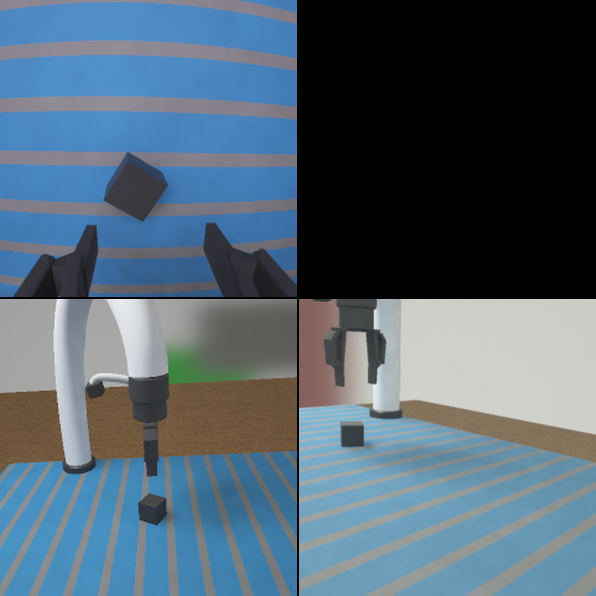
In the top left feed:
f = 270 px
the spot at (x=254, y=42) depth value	256 mm
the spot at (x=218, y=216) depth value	289 mm
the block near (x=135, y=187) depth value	232 mm
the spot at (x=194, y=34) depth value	250 mm
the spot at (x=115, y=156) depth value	267 mm
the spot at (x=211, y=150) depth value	274 mm
